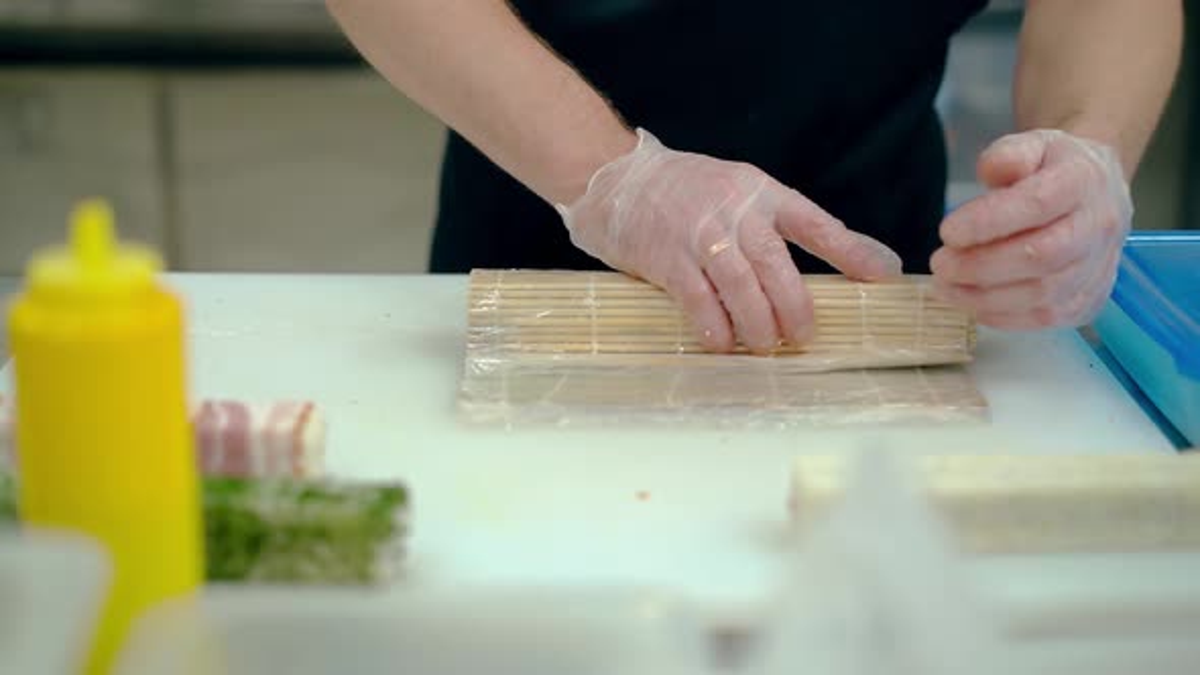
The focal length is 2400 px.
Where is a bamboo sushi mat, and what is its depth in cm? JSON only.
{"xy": [680, 381], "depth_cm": 121.3}
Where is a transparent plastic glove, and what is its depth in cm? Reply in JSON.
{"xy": [718, 240], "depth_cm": 121.9}
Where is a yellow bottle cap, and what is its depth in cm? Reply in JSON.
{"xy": [92, 261], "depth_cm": 87.4}
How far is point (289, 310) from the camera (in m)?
1.31
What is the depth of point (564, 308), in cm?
123.8
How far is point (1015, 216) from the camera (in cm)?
120.2
